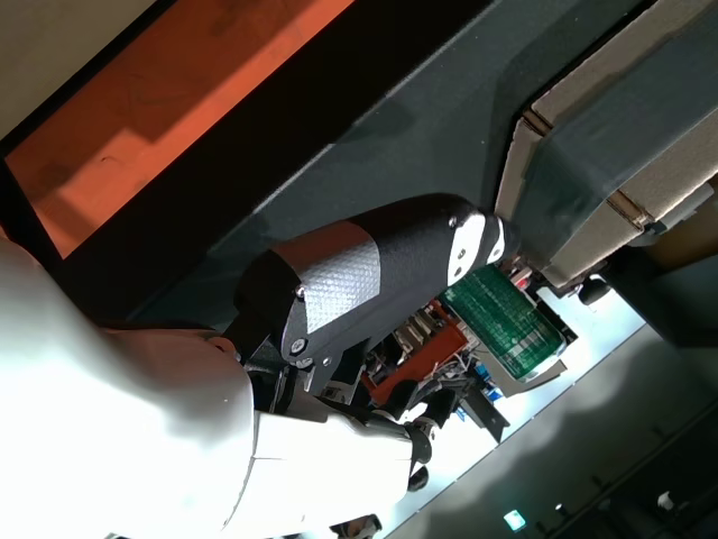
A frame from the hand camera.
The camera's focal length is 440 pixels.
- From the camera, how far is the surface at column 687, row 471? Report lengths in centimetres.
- The depth is 435 cm.
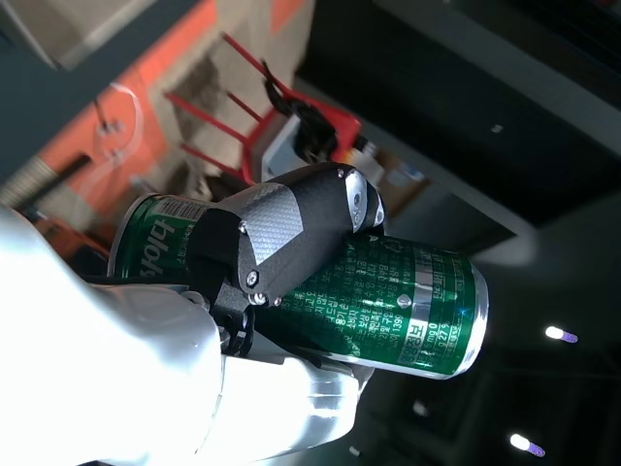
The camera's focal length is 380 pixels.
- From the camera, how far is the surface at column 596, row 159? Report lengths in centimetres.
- The depth is 276 cm.
